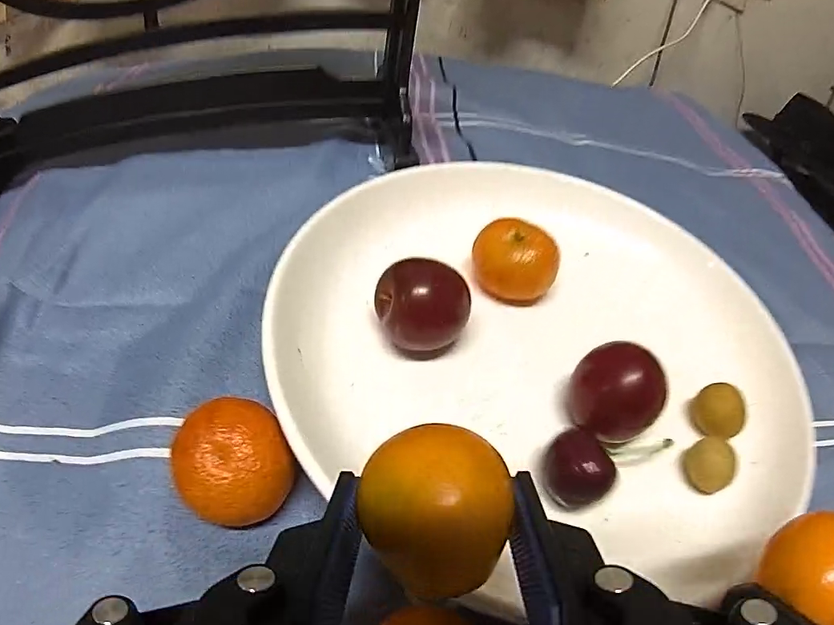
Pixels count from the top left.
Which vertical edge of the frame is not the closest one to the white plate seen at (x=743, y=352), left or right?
Left.
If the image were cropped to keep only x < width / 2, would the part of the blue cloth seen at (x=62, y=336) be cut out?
No.
